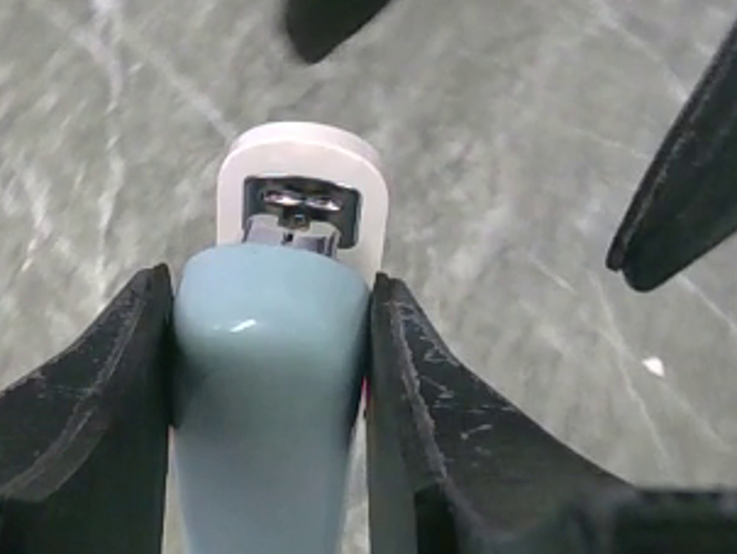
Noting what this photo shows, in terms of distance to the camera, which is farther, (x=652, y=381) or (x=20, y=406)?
(x=652, y=381)

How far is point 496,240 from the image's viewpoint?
489mm

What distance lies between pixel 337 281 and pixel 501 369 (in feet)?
1.10

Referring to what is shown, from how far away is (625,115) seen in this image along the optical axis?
533 millimetres

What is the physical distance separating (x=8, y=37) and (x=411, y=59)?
0.23m

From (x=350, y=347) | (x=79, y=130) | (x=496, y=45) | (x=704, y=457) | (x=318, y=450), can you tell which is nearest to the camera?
(x=318, y=450)

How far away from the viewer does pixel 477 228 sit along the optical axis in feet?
1.61

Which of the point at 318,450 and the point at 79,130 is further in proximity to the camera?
the point at 79,130

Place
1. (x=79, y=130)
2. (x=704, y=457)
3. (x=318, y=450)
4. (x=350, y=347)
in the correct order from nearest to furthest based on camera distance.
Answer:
1. (x=318, y=450)
2. (x=350, y=347)
3. (x=704, y=457)
4. (x=79, y=130)

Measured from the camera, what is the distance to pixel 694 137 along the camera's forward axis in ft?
0.45

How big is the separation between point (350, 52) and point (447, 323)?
0.574ft

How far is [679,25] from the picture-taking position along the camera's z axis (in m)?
0.57

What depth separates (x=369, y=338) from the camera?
135 mm

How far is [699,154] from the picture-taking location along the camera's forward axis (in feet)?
0.45

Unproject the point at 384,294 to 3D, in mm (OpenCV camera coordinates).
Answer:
(2, 2, 141)

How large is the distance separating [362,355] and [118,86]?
0.42 meters

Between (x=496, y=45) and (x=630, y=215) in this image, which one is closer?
(x=630, y=215)

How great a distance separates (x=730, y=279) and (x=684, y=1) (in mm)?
191

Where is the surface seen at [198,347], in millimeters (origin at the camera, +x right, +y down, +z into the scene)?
(-21, 9, 121)

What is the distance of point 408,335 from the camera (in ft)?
0.41

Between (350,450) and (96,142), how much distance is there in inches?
17.61

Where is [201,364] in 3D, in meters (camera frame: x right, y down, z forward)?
(-0.018, 0.010, 0.106)

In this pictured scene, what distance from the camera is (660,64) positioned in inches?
21.74
